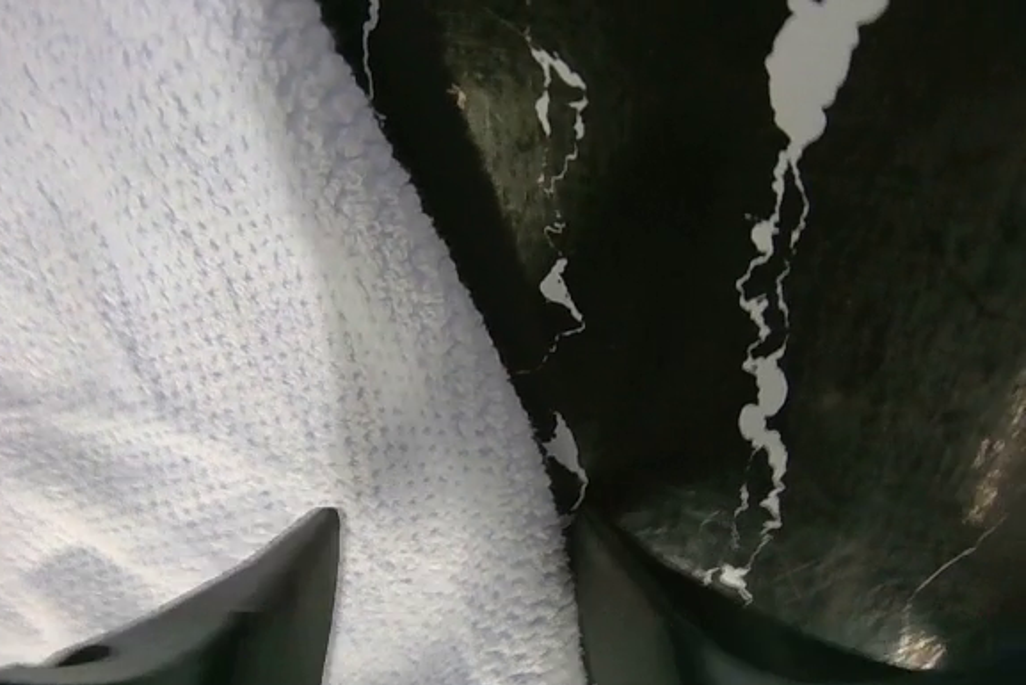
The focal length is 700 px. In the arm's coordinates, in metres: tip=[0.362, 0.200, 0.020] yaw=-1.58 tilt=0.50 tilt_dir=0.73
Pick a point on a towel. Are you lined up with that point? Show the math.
Towel: at (210, 330)
Going straight down, the gripper lands at: (458, 521)
Error right in the picture ≈ -0.057 m
Error up in the picture ≈ 0.036 m
Picture right, in the arm's axes = (cos(yaw), sin(yaw)) = (cos(-1.58), sin(-1.58)) = (-0.009, -1.000)
Picture up, in the arm's axes = (-sin(yaw), cos(yaw)) = (1.000, -0.009)
Move = error right × picture right + error up × picture up = -0.057 × (-0.009, -1.000) + 0.036 × (1.000, -0.009) = (0.037, 0.057) m
Target = tip + move = (0.362, 0.200) + (0.037, 0.057) = (0.399, 0.257) m
Length of the move = √(0.037² + 0.057²) = 0.068 m
Lined up (within 0.02 m)? 0.068 ≥ 0.02, so no
